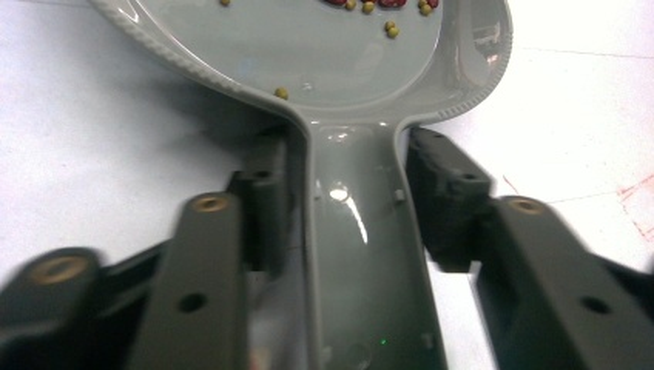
Quick check: how far is point 290,76 from the dustpan at 324,62?
17 millimeters
Quick check: how far is point 397,215 from point 50,31?
(a) 250 millimeters
(b) 59 millimeters
(c) 29 millimeters
(d) 121 millimeters
d
Quick check: how far is point 320,68 from point 330,167?
(a) 29 millimeters
(b) 15 millimeters
(c) 8 millimeters
(d) 56 millimeters
d
Quick check: how far is point 417,227 from point 318,338?
(a) 35 millimeters
(b) 70 millimeters
a
Looking at this photo, what's the depth of the dustpan at 324,62?
(a) 600 millimeters
(b) 129 millimeters
(c) 278 millimeters
b
how far away is point 50,31 from the camera in this shot
(a) 105 millimeters
(b) 52 millimeters
a
